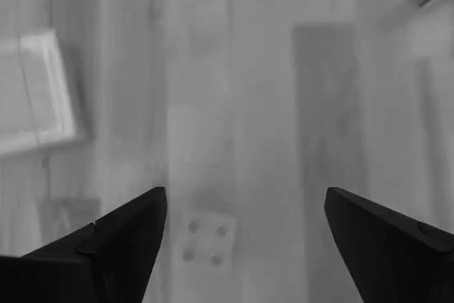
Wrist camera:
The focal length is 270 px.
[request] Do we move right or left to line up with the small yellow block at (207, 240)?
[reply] left
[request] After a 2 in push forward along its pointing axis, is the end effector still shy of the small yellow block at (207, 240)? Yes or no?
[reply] no
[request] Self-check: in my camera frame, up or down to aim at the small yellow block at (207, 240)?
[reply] down
